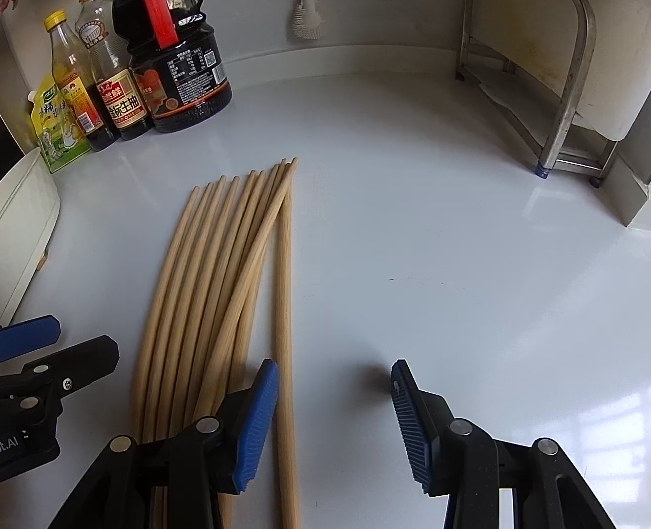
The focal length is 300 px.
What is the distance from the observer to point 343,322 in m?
0.139

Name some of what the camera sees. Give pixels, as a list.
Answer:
- white brush (305, 11)

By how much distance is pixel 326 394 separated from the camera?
0.394ft

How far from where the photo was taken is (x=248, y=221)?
17.9 cm

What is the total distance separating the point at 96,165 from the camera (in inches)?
11.73

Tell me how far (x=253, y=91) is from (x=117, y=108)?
17.6 centimetres

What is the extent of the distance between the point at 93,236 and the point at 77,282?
48mm

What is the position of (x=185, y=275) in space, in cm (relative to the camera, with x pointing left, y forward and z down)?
(8.3, 16.3, 0.5)

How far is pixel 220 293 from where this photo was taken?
0.151m

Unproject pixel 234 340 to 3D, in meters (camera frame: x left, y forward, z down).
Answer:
(0.044, 0.135, 0.035)

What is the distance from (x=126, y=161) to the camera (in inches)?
10.90

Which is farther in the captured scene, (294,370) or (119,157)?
(119,157)

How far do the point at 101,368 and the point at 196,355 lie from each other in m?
0.050

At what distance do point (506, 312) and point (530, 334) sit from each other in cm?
1.8

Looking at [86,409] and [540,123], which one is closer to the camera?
[86,409]

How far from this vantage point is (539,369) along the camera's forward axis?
112mm

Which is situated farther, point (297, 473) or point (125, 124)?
point (125, 124)

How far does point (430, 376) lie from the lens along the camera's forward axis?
0.120 meters
